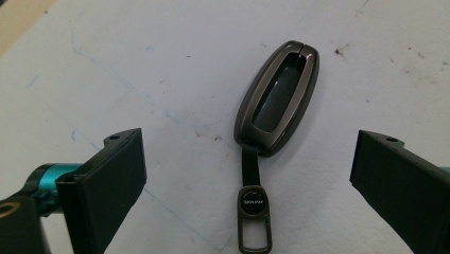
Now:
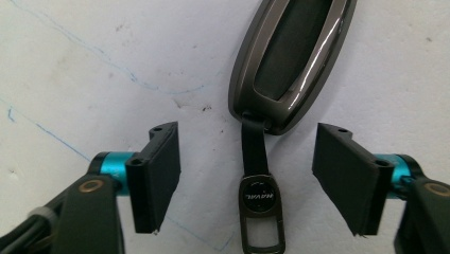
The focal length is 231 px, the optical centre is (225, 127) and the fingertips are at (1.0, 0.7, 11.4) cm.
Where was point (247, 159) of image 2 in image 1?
[245, 174]
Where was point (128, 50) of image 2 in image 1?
[166, 96]
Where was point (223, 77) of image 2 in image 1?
[231, 118]
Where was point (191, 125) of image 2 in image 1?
[205, 150]
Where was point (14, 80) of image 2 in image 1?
[82, 111]
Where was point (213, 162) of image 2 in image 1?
[220, 177]
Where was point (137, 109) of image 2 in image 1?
[167, 136]
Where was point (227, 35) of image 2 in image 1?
[235, 91]
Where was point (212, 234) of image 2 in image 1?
[215, 235]
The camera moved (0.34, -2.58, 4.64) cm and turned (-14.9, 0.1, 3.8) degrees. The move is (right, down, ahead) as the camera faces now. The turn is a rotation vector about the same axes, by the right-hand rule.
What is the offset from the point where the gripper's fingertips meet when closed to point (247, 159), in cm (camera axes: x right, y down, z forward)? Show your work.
Same point in image 1: (245, 174)
Lens distortion: small
With the camera's turn undone = (245, 174) rotated by (14.9, -0.1, -3.8) degrees = (245, 112)
Disparity in y = 112 − 159 = -47 px
Pixels from centre = 112 − 127 = -15 px
Depth = (focal length × move down − pixels from centre × move ahead) ÷ disparity = (231 × (-2.58) − (-15) × 4.64) ÷ (-47) = (-595.98 − (-69.6)) ÷ (-47) = -526.38 ÷ (-47) = 11.2 cm
Right of the camera = (x − centre x) × depth ÷ focal length = (247 − 225) × 11.2 ÷ 231 = 1.1 cm
Down from the camera = (y − centre y) × depth ÷ focal length = (159 − 127) × 11.2 ÷ 231 = 1.6 cm
From the fingertips = (right, down, depth) − fingertips = (1.1, 1.6, 11.2) − (1.0, 0.7, 11.4) = (0.1, 0.9, -0.2) cm
Would closing now pinch that exact spot? yes
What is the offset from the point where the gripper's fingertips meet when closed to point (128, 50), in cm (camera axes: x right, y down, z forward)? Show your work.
Same point in image 1: (166, 96)
Lens distortion: small
With the camera's turn undone = (166, 96) rotated by (14.9, -0.1, -3.8) degrees = (157, 36)
Disparity in x = 157 − 128 = 29 px
Pixels from centre = 157 − 225 = -68 px
Depth = (focal length × move right − pixels from centre × move ahead) ÷ disparity = (231 × 0.34 − (-68) × 4.64) ÷ 29 = (78.54 − (-315.52)) ÷ 29 = 394.06 ÷ 29 = 13.6 cm
Right of the camera = (x − centre x) × depth ÷ focal length = (128 − 225) × 13.6 ÷ 231 = -5.7 cm
Down from the camera = (y − centre y) × depth ÷ focal length = (50 − 127) × 13.6 ÷ 231 = -4.5 cm
From the fingertips = (right, down, depth) − fingertips = (-5.7, -4.5, 13.6) − (1.0, 0.7, 11.4) = (-6.7, -5.2, 2.2) cm
Would closing now pinch that exact spot? no
